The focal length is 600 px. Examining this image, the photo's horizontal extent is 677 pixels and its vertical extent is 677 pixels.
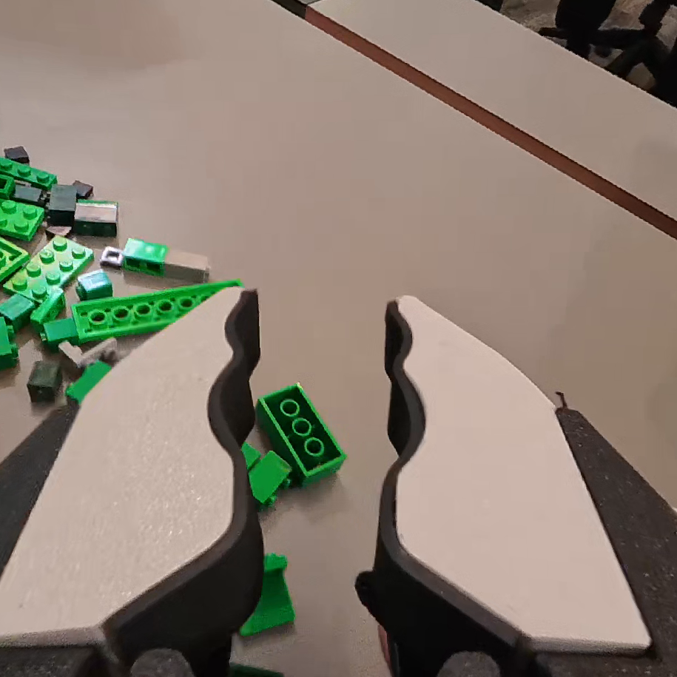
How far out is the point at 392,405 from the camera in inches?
4.02

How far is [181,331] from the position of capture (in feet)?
0.359

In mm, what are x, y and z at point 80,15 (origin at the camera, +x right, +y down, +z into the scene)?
(-149, -185, 340)

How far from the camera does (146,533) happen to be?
0.235 feet

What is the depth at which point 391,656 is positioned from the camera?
6.61 inches

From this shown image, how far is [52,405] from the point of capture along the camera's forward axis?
190 mm

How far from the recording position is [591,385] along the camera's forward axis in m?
0.259

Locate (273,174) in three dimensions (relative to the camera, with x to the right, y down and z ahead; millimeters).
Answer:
(-33, -81, 294)

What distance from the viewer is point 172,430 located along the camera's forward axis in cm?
8.7

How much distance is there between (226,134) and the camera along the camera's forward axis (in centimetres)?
30.4

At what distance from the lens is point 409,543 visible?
7.2cm

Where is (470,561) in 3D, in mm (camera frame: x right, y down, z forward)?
(15, 26, 70)
